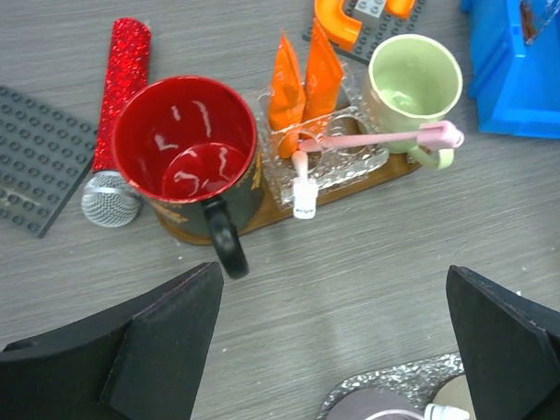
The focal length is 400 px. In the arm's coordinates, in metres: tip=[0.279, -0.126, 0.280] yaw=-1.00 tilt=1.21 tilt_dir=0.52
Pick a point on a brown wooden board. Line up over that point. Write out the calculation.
Brown wooden board: at (395, 169)
Going straight down, the gripper lands at: (303, 325)
Offset right in the image ≈ 0.093 m
Offset up in the image ≈ 0.161 m
Image right, in the arm's axes = (cos(yaw), sin(yaw)) = (cos(-1.00), sin(-1.00)) = (0.540, -0.841)
Image up, in the arm's axes = (-sin(yaw), cos(yaw)) = (0.841, 0.540)
Move = offset right × image right + offset up × image up = 0.093 × (0.540, -0.841) + 0.161 × (0.841, 0.540) = (0.186, 0.009) m
Goal = tip + move = (0.279, -0.126) + (0.186, 0.009) = (0.465, -0.117) m
Distance to move = √(0.186² + 0.009²) = 0.186 m
Already lined up (within 0.02 m)? 0.186 ≥ 0.02, so no
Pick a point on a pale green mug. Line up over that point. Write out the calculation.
Pale green mug: at (414, 73)
Going straight down, the gripper lands at: (303, 325)
Offset right in the image ≈ 0.102 m
Offset up in the image ≈ 0.244 m
Image right, in the arm's axes = (cos(yaw), sin(yaw)) = (cos(-1.00), sin(-1.00)) = (0.540, -0.841)
Image up, in the arm's axes = (-sin(yaw), cos(yaw)) = (0.841, 0.540)
Move = offset right × image right + offset up × image up = 0.102 × (0.540, -0.841) + 0.244 × (0.841, 0.540) = (0.260, 0.046) m
Goal = tip + move = (0.279, -0.126) + (0.260, 0.046) = (0.539, -0.080) m
Distance to move = √(0.260² + 0.046²) = 0.264 m
Already lined up (within 0.02 m)? 0.264 ≥ 0.02, so no
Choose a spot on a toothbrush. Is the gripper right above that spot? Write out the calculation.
Toothbrush: at (438, 135)
Going straight down, the gripper lands at: (303, 325)
Offset right in the image ≈ 0.085 m
Offset up in the image ≈ 0.118 m
Image right, in the arm's axes = (cos(yaw), sin(yaw)) = (cos(-1.00), sin(-1.00)) = (0.540, -0.841)
Image up, in the arm's axes = (-sin(yaw), cos(yaw)) = (0.841, 0.540)
Move = offset right × image right + offset up × image up = 0.085 × (0.540, -0.841) + 0.118 × (0.841, 0.540) = (0.145, -0.008) m
Goal = tip + move = (0.279, -0.126) + (0.145, -0.008) = (0.424, -0.134) m
Distance to move = √(0.145² + (-0.008)²) = 0.145 m
Lined up (within 0.02 m)? 0.145 ≥ 0.02, so no
